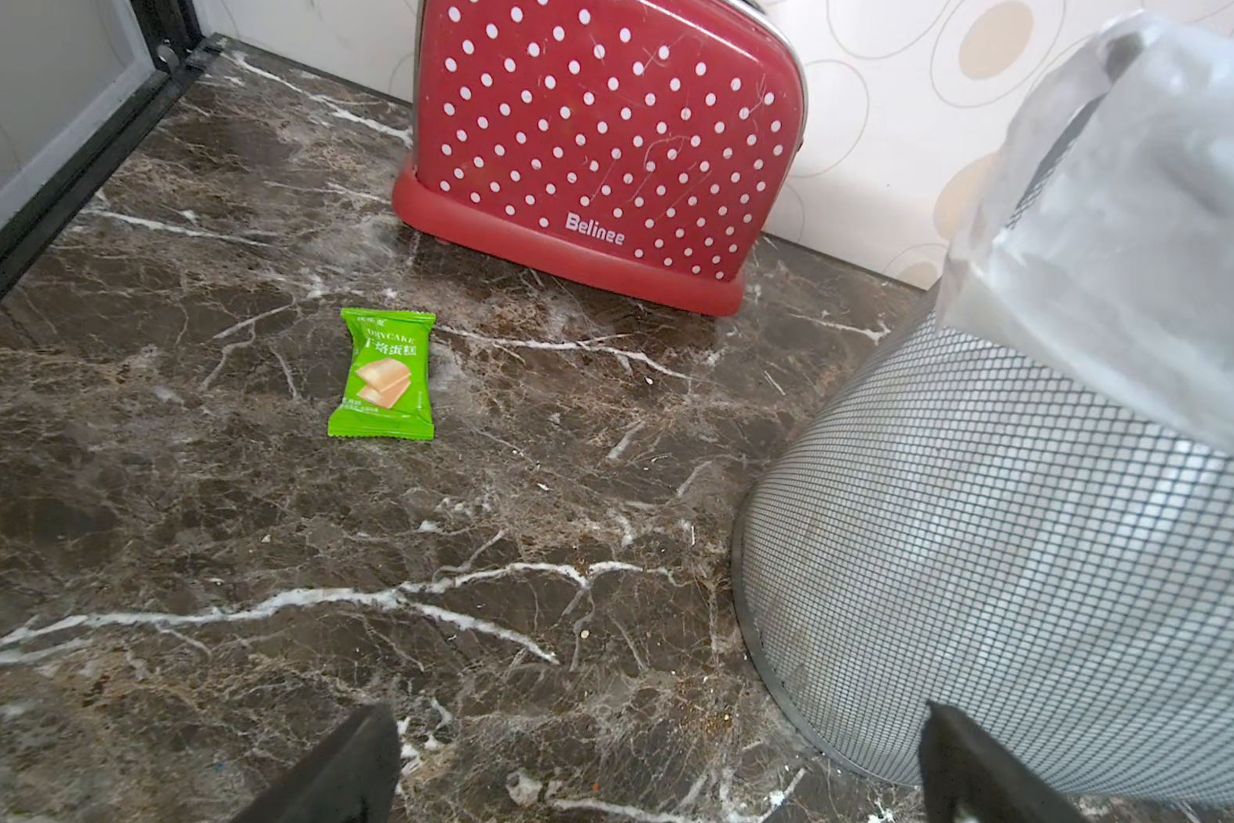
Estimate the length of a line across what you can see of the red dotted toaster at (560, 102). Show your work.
Real span ≈ 24.5 cm
Endpoints: (415, 66), (793, 160)
Span in pixels = sqrt((793 - 415)^2 + (160 - 66)^2) = 390 px
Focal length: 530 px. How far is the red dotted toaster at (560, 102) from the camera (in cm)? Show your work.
Distance = focal length * real span / span in pixels = 530 * 24.5 / 390 = 33.3 cm
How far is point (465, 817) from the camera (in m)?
0.239
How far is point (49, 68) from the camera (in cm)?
35.7
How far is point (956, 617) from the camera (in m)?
0.197
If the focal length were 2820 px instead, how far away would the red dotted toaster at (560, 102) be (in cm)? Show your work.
Distance = focal length * real span / span in pixels = 2820 * 24.5 / 390 = 177.2 cm
